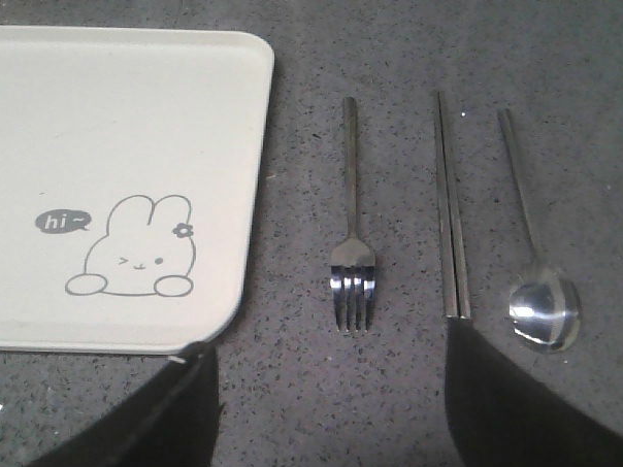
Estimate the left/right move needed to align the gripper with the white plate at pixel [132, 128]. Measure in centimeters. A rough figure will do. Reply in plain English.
The left/right displacement of the white plate at pixel [132, 128] relative to the tool tip is 14 cm left.
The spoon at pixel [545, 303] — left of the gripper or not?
no
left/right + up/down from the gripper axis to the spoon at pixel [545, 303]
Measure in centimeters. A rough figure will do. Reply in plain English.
In the gripper's own frame, pointing the fingers straight at the spoon at pixel [545, 303] calls for a shift of 11 cm right and 6 cm down.
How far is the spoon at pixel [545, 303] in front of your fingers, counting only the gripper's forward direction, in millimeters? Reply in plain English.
The approach-axis offset between the TCP and the spoon at pixel [545, 303] is 145 mm.
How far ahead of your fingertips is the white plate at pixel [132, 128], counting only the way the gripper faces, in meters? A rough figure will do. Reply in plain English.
The remaining forward travel before the fingers are even with the white plate at pixel [132, 128] is 0.25 m.
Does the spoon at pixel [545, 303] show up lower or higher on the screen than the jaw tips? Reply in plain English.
The spoon at pixel [545, 303] is higher in the photo.
